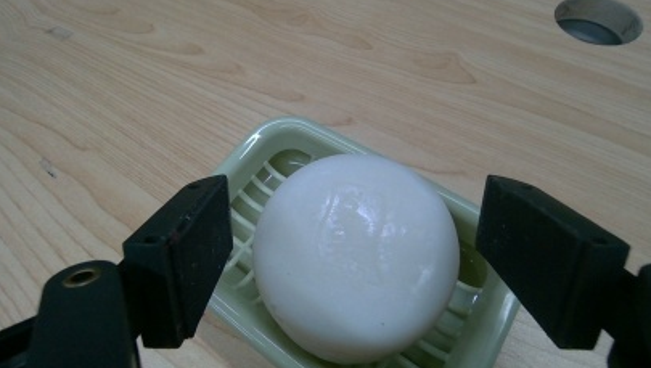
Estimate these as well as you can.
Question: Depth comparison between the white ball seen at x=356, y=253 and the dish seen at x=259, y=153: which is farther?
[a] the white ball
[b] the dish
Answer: b

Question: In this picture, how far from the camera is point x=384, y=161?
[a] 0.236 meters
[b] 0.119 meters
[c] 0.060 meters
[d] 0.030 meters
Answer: b

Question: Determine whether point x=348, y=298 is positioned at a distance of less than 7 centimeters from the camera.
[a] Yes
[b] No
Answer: b

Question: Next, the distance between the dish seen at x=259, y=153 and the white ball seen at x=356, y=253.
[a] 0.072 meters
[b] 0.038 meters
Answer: a

